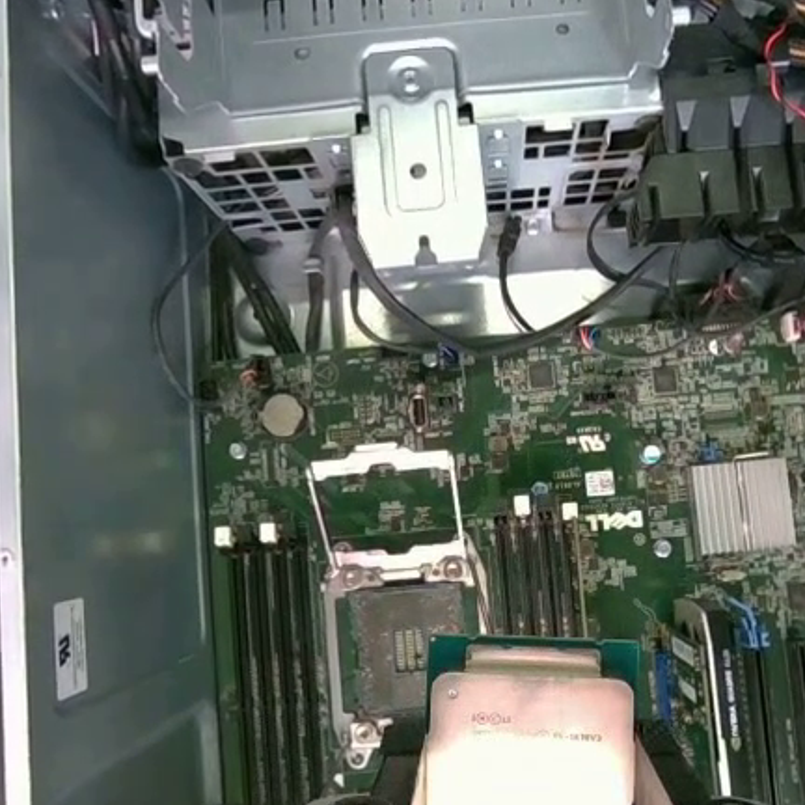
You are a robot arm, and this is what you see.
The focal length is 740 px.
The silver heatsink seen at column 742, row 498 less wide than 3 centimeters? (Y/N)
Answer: N.
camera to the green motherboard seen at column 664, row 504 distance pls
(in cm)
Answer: Approx. 34 centimeters.
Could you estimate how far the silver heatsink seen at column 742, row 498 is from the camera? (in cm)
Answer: Approx. 34 centimeters.
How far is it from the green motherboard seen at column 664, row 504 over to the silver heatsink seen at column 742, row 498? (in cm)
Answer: Approx. 4 centimeters.
